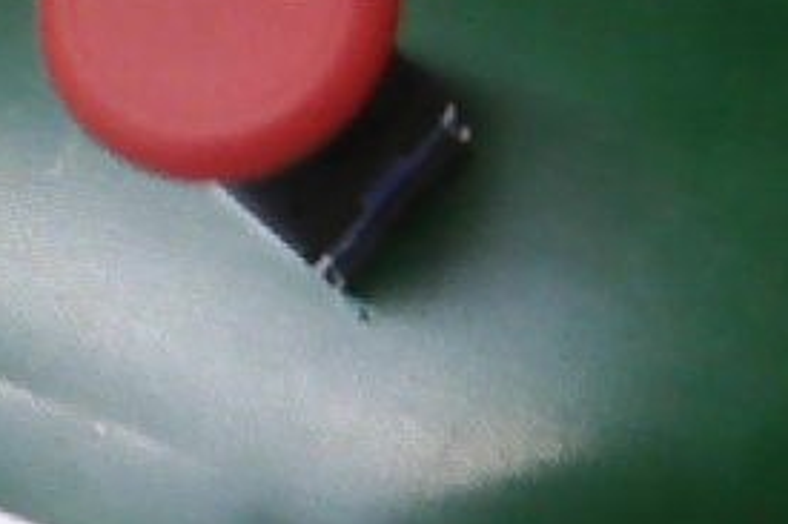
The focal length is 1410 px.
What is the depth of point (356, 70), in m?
0.138
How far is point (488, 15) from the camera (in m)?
0.217
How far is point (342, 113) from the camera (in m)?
0.140
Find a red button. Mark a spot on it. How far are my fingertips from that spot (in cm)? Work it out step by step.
Where the fingertips would meet: pixel (425, 499), depth ≈ 11.7 cm
Red button: pixel (216, 1), depth ≈ 14.0 cm
Ahead = object depth - fingertip depth = 14.0 - 11.7 = 2.3 cm
Right of the fingertips ≈ -2.0 cm
Down from the fingertips ≈ -4.3 cm
Total distance = sqrt(ahead^2 + right^2 + down^2) = sqrt(2.3^2 + (-2.0)^2 + (-4.3)^2) = 5.3 cm
